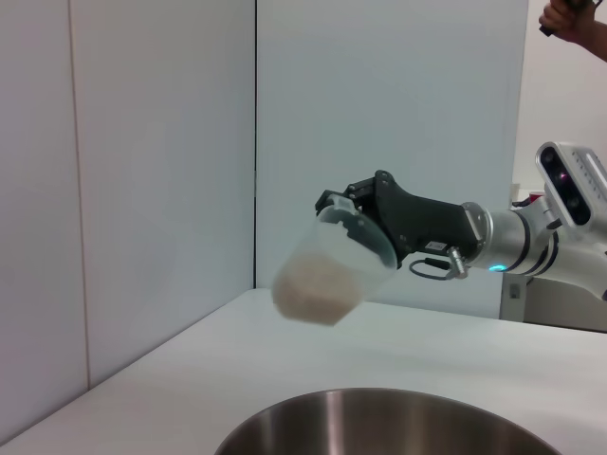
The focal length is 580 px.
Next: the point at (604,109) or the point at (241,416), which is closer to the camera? The point at (241,416) is nearer the lens.
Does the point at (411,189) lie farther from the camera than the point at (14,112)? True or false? True.
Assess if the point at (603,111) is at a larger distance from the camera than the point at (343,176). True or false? True.
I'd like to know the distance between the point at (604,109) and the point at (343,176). Estimated: 1.868 meters.
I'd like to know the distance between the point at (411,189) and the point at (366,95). About 0.154 meters.
